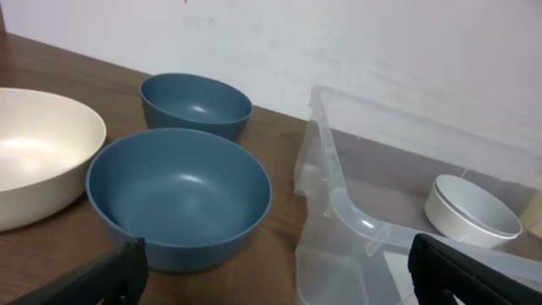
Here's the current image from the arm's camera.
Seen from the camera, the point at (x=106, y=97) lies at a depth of 45.6 centimeters.
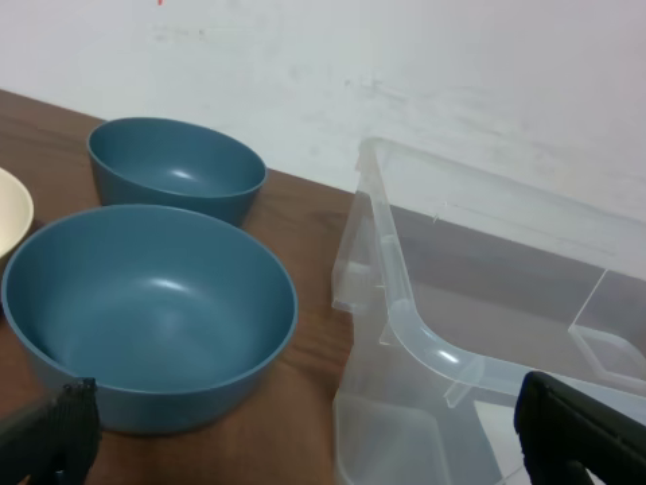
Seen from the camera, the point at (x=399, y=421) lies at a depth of 20.6 centimeters.
